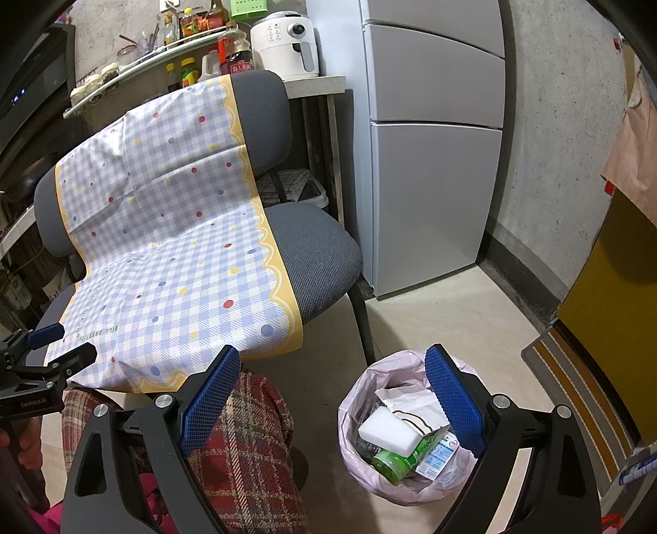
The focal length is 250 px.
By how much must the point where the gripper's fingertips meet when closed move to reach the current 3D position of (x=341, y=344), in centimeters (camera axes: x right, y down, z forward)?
(3.1, 16.8, 66.5)

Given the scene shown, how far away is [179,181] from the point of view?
18.63 inches

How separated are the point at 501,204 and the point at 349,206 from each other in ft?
2.05

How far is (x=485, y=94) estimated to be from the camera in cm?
49.4

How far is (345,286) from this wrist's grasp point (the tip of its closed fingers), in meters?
0.21

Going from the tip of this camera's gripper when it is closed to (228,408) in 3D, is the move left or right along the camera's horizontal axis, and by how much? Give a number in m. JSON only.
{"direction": "left", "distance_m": 0.115}

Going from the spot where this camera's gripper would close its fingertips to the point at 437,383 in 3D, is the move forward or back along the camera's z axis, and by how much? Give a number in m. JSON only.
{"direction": "back", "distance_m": 0.034}

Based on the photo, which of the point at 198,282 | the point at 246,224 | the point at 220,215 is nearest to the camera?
the point at 198,282

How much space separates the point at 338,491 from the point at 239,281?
550 mm

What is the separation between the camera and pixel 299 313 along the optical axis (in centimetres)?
31.1

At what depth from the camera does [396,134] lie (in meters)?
0.53

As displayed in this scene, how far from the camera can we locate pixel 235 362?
105 millimetres

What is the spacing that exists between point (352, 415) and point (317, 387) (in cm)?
32.6

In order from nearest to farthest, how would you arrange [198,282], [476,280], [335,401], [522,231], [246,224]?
[198,282] < [246,224] < [335,401] < [522,231] < [476,280]

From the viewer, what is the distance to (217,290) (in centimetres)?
34.0

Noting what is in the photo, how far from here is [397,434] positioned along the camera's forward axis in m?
0.34

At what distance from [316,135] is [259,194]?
555 millimetres

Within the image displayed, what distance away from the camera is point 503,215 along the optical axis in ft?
2.71

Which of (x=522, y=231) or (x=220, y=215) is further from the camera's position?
(x=522, y=231)

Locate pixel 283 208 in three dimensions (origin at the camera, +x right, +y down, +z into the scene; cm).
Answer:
(-10.5, -15.7, 53.0)

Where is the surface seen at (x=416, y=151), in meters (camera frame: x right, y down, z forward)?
(0.223, -0.336, 0.575)

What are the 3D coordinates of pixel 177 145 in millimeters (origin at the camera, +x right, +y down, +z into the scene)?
(-347, -304, 433)

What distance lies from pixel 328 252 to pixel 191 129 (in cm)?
43.4

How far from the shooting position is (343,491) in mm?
460

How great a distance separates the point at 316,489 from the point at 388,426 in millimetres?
327

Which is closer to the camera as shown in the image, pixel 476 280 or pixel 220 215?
pixel 220 215

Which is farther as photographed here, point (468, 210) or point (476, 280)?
point (476, 280)
